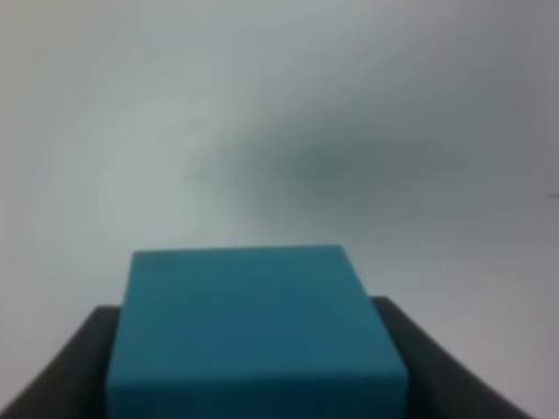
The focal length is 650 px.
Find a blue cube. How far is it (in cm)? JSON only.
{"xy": [237, 338], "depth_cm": 9.9}
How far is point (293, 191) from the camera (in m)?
0.23
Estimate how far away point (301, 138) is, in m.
0.23
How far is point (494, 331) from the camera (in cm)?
22.8
